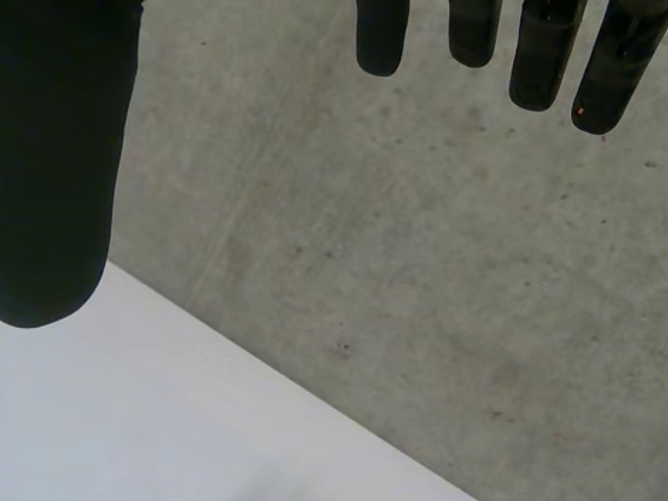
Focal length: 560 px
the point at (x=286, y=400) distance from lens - 67.0 cm
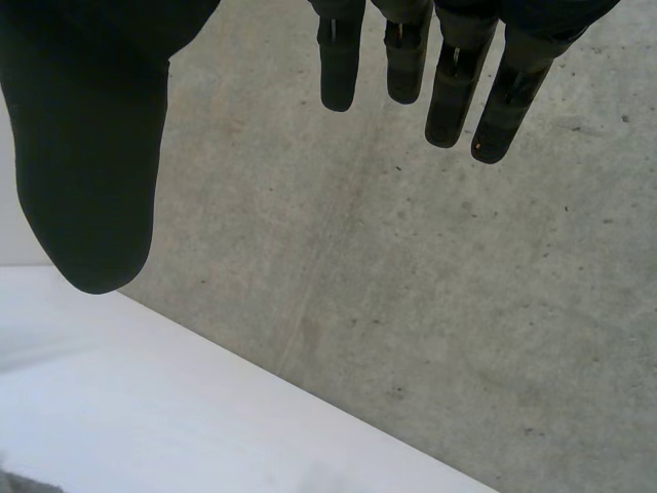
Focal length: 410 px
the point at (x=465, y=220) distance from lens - 65.3 cm
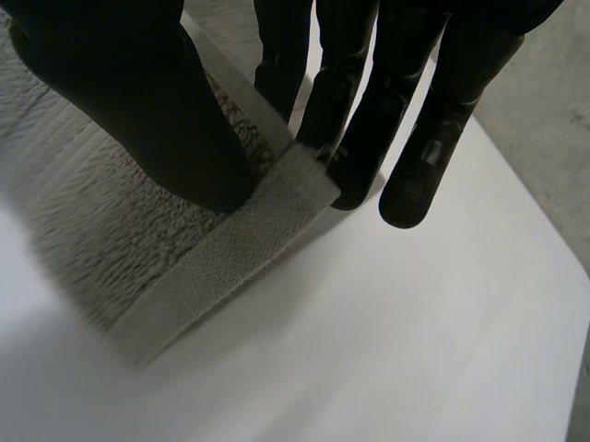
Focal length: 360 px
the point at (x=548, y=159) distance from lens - 55.3 cm
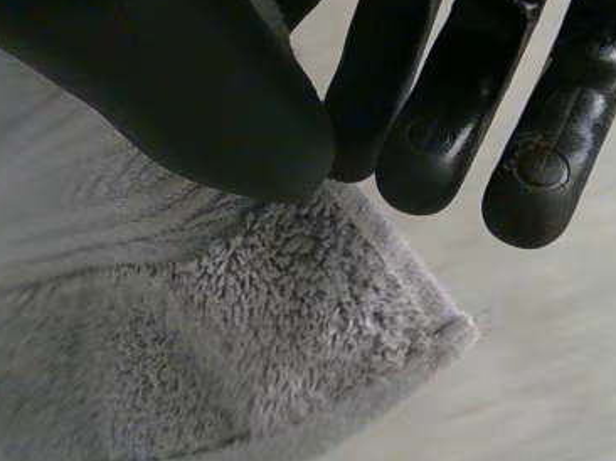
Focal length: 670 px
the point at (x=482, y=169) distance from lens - 60.2 cm
